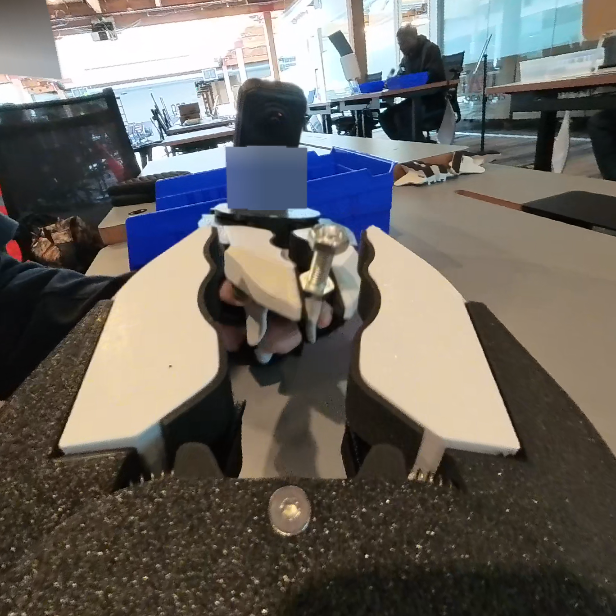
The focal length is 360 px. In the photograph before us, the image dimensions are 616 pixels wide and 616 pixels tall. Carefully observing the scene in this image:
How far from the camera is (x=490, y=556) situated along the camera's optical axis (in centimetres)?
5.0

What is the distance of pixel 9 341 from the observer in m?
0.273

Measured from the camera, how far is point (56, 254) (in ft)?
3.338

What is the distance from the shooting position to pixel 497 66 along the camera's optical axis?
438.1cm

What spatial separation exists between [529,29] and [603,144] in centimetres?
328.0

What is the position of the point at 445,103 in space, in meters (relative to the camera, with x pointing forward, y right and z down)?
(3.172, 1.261, -1.909)

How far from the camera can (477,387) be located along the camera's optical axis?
7.3cm

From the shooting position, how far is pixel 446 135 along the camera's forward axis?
128.23 inches

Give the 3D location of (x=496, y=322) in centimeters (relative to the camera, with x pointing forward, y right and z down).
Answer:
(8.7, 4.3, 0.2)

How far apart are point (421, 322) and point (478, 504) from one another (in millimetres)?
40

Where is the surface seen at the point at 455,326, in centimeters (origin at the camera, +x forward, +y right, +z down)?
(8.6, 3.4, 0.3)

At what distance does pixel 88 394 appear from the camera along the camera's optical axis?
2.71 inches

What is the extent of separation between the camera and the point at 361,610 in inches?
1.79

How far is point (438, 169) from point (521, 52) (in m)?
4.960

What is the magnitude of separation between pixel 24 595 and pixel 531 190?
0.654 m

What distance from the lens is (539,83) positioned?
1597 mm
